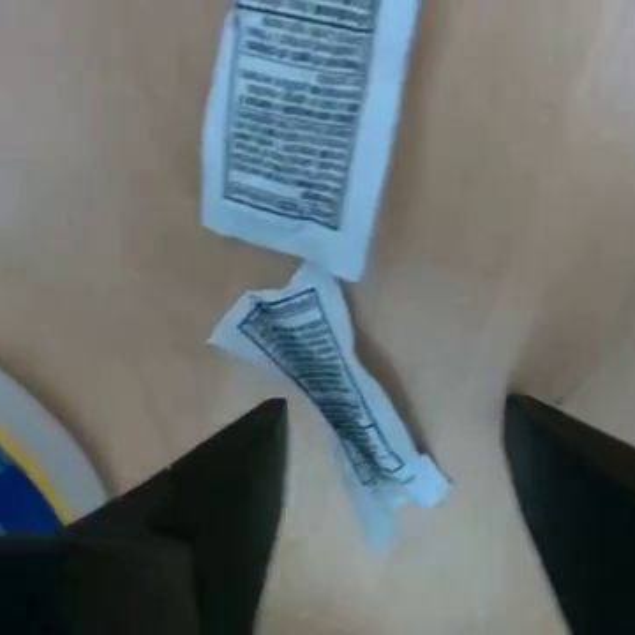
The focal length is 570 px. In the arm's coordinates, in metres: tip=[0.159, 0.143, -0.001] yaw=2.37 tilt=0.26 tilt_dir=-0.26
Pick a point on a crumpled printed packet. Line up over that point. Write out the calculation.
Crumpled printed packet: pixel (328, 397)
Where the gripper would land: (396, 407)
Offset right in the picture ≈ -0.014 m
Offset up in the picture ≈ 0.000 m
Picture right, in the arm's axes = (cos(yaw), sin(yaw)) = (cos(2.37), sin(2.37)) = (-0.717, 0.697)
Picture up, in the arm's axes = (-sin(yaw), cos(yaw)) = (-0.697, -0.717)
Move = offset right * picture right + offset up * picture up = -0.014 * (-0.717, 0.697) + 0.000 * (-0.697, -0.717) = (0.010, -0.010) m
Goal = tip + move = (0.159, 0.143) + (0.010, -0.010) = (0.169, 0.133) m
Length of the move = sqrt(0.010^2 + (-0.010)^2) = 0.014 m
Lined up to begin with (within 0.02 m)? 0.014 < 0.02, so yes
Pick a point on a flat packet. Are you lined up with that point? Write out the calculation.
Flat packet: pixel (300, 122)
Where the gripper would land: (396, 407)
Offset right in the picture ≈ -0.018 m
Offset up in the picture ≈ 0.053 m
Picture right, in the arm's axes = (cos(yaw), sin(yaw)) = (cos(2.37), sin(2.37)) = (-0.717, 0.697)
Picture up, in the arm's axes = (-sin(yaw), cos(yaw)) = (-0.697, -0.717)
Move = offset right * picture right + offset up * picture up = -0.018 * (-0.717, 0.697) + 0.053 * (-0.697, -0.717) = (-0.024, -0.051) m
Goal = tip + move = (0.159, 0.143) + (-0.024, -0.051) = (0.135, 0.092) m
Length of the move = sqrt((-0.024)^2 + (-0.051)^2) = 0.056 m
Lined up (within 0.02 m)? 0.056 >= 0.02, so no
